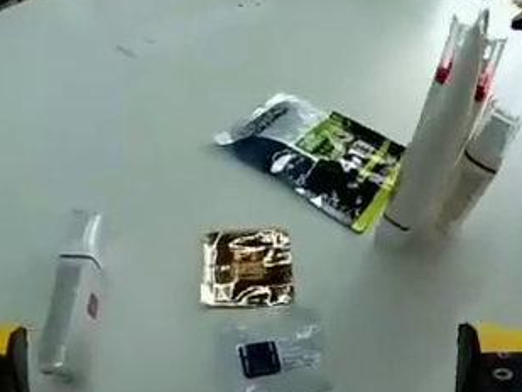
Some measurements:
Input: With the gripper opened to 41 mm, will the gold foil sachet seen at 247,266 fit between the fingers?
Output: no
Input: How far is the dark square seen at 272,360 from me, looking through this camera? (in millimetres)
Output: 195 mm
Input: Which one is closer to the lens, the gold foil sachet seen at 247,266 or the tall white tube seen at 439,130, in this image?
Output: the tall white tube
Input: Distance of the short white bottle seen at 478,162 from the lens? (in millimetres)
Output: 201 mm
